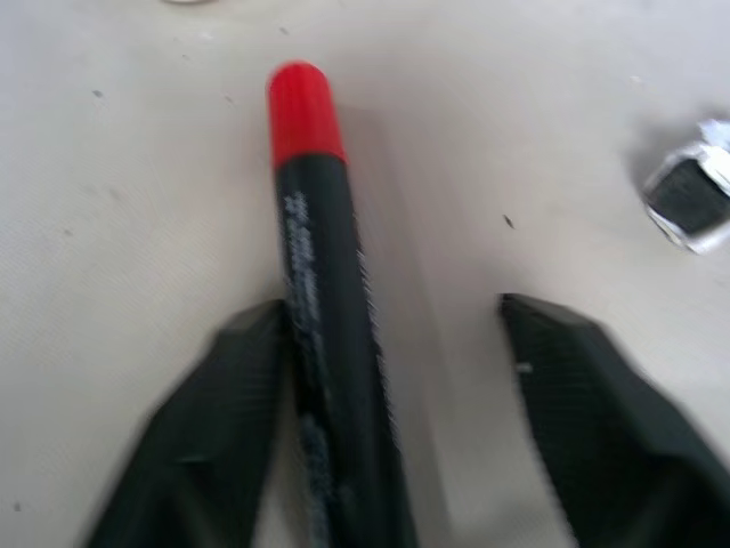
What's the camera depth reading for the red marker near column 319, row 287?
It's about 8.6 cm away.
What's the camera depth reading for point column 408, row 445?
It's about 9.0 cm away.
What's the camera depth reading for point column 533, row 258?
It's about 10.5 cm away.
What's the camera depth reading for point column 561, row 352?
It's about 7.6 cm away.
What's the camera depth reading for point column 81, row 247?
It's about 10.8 cm away.
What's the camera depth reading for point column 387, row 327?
It's about 10.0 cm away.
